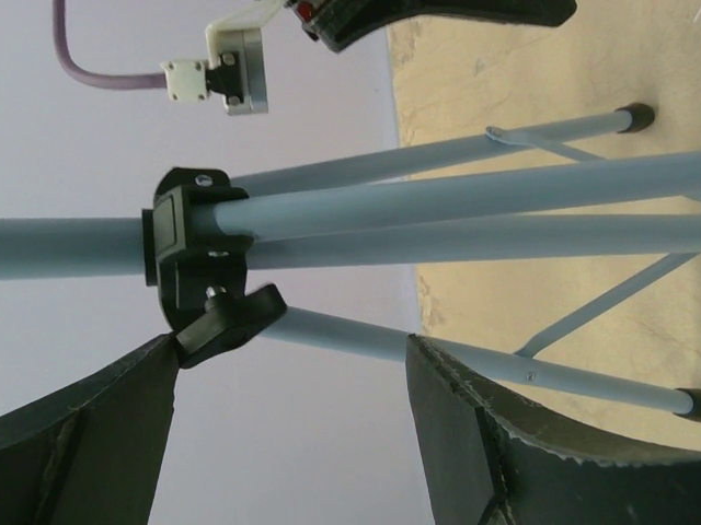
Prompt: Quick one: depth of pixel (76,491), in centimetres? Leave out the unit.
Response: 7.9

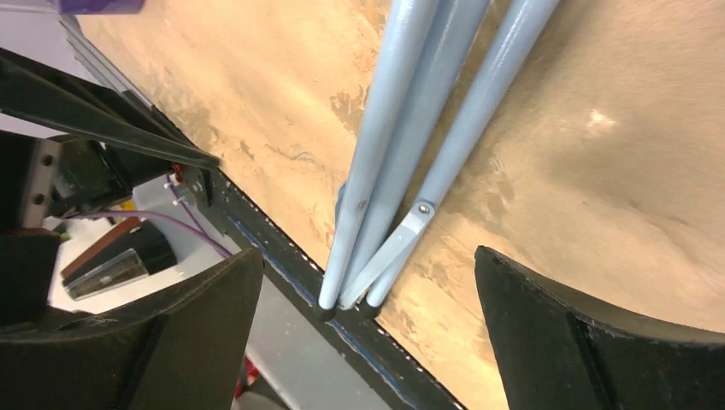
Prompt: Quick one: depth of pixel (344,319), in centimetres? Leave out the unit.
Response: 38.6

